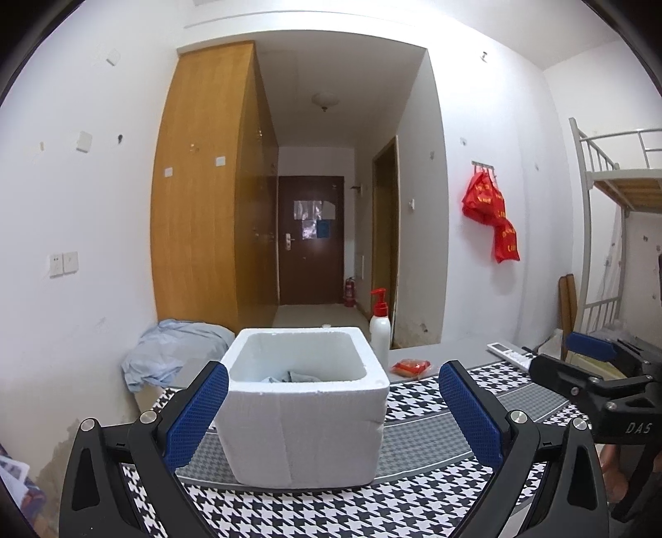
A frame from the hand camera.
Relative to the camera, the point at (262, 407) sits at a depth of 21.1cm.
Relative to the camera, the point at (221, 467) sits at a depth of 26.4cm.
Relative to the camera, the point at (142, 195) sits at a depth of 113.8cm.
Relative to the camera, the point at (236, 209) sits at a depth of 138.9cm.
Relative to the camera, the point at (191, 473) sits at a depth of 23.8cm.
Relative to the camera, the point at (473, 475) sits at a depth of 23.4cm.
